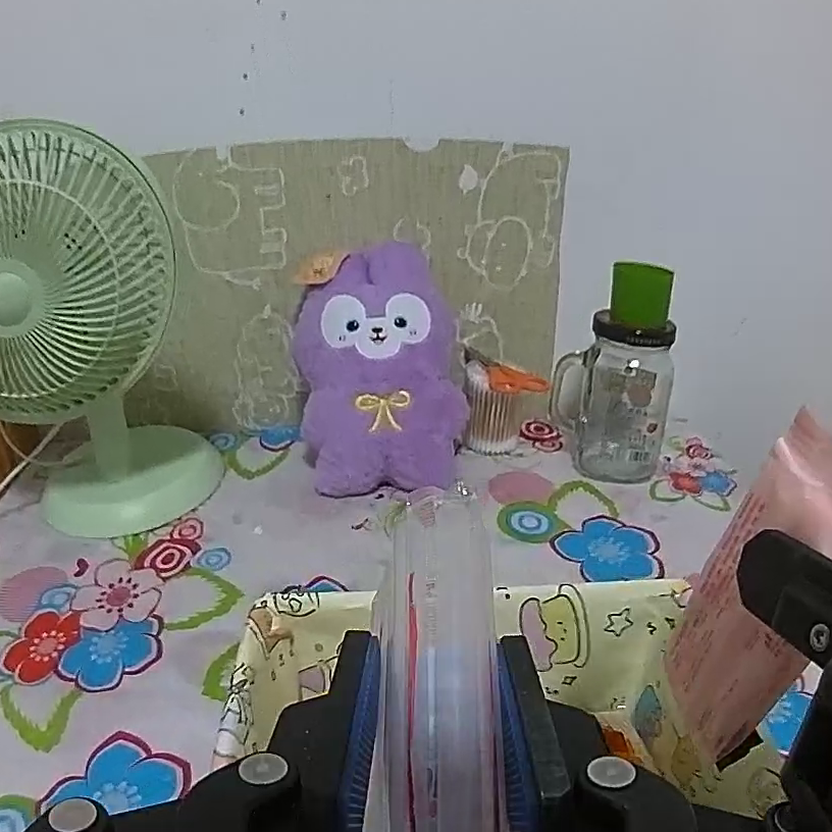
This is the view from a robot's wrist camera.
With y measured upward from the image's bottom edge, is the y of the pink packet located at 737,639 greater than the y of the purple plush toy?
no
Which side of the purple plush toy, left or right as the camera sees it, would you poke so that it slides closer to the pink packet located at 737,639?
left
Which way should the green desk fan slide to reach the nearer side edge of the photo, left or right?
left
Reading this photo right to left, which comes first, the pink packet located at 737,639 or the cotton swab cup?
the pink packet
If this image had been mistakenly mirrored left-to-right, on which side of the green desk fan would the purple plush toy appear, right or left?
left
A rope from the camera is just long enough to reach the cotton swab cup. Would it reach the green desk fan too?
yes
